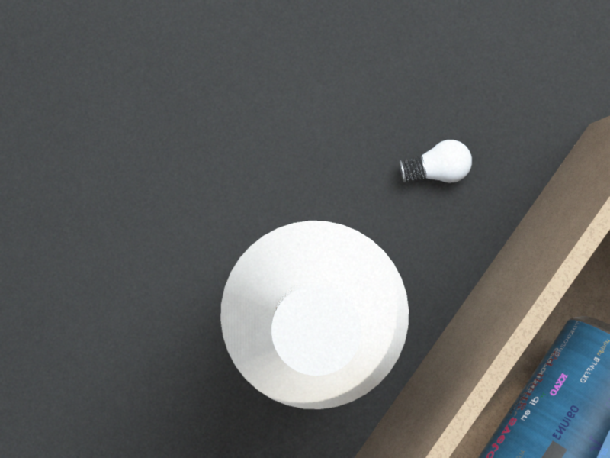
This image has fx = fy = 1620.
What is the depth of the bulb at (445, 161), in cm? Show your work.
Real span ~ 3.6 cm
Endpoints: (399, 161), (471, 161)
Span in the image = 471 - 399 = 72 px
Depth = focal length * real span / span in the image = 1620 * 3.6 / 72 = 81.0 cm
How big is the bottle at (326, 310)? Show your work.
Real span ~ 7.5 cm
Endpoints: (225, 344), (403, 285)
Span in the image = sqrt((403 - 225)**2 + (344 - 285)**2) = 188 px
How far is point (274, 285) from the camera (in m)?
0.61
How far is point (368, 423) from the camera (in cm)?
84.1
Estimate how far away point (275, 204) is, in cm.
84.1
